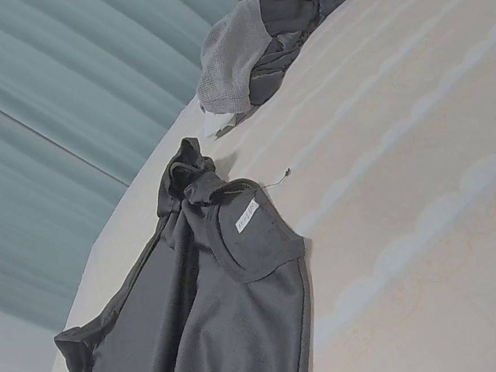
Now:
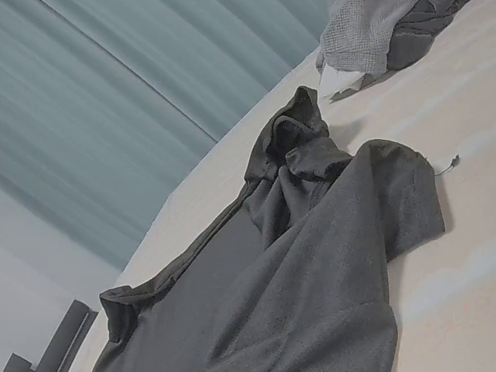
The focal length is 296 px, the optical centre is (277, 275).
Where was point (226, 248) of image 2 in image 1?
[154, 273]
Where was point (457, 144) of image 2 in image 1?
[289, 160]
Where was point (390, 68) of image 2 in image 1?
[254, 105]
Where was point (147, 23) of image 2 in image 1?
[43, 81]
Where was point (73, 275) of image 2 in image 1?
[13, 348]
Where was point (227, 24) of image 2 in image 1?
[119, 71]
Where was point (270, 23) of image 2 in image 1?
[159, 65]
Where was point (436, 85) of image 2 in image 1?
[281, 116]
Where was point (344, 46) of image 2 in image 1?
[215, 95]
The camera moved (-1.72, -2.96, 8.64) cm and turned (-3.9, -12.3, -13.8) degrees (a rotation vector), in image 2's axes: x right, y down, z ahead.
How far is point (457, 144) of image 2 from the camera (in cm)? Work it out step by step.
Same point in image 1: (289, 160)
Lens distortion: too large to triangulate
Depth by eye: about 15.1 cm
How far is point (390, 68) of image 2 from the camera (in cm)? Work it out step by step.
Same point in image 1: (254, 105)
Lens distortion: too large to triangulate
Depth by eye: about 27.9 cm
